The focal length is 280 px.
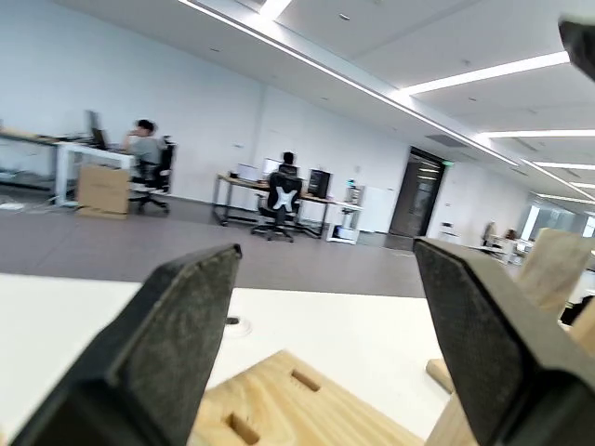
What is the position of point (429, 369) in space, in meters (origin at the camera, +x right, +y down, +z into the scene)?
(0.183, 0.209, 0.446)

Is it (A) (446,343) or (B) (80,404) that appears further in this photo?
(A) (446,343)

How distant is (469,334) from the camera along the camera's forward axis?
0.064 m

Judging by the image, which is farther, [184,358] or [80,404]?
[184,358]

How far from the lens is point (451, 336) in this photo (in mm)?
73

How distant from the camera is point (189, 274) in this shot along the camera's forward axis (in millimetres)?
67

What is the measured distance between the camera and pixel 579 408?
0.147 feet

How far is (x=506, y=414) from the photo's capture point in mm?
54

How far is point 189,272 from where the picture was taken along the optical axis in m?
0.067

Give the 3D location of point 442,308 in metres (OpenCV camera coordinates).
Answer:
(0.035, 0.020, 0.077)

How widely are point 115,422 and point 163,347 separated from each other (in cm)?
1.4

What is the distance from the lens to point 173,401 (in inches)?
2.41

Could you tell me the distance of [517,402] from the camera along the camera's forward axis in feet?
0.170

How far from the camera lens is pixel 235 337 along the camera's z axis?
408mm

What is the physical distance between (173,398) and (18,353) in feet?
1.239

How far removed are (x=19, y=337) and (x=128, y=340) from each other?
411 millimetres

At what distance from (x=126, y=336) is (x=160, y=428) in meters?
0.023

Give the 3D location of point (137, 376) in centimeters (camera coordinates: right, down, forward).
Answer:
(-3.2, 2.5, 5.1)

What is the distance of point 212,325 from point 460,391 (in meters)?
0.067

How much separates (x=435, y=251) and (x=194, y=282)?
66mm

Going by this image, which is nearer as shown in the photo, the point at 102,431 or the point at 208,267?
the point at 102,431
